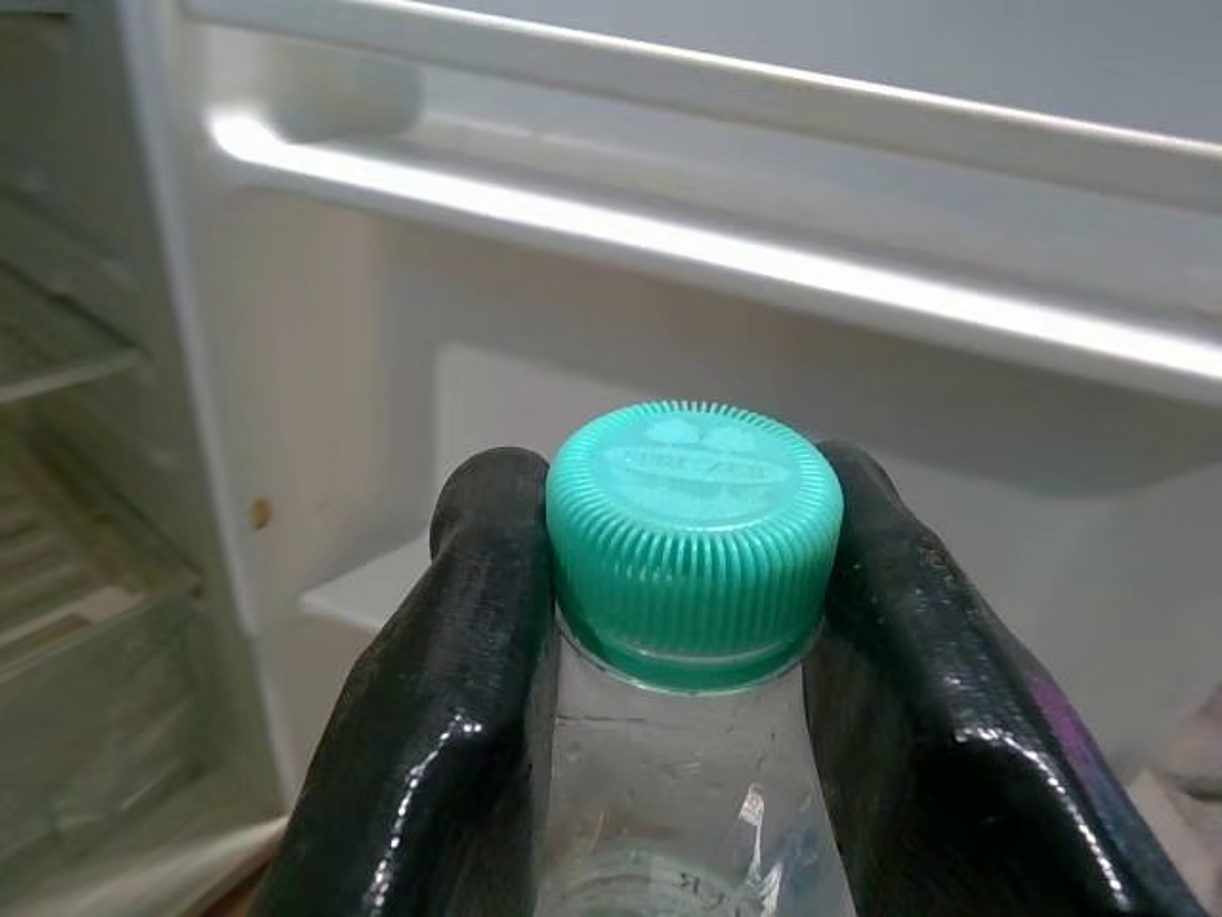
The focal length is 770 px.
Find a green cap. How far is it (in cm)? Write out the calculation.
Location: (694, 514)
Endpoints: (550, 530), (831, 562)
Size in the image = sqrt((831 - 550)**2 + (562 - 530)**2) = 283 px
Real size ~ 2.7 cm
Depth = focal length * real size / size in the image = 770 * 2.7 / 283 = 7.3 cm
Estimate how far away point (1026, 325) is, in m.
0.207
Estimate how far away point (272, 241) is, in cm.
28.0
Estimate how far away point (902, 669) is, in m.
0.062
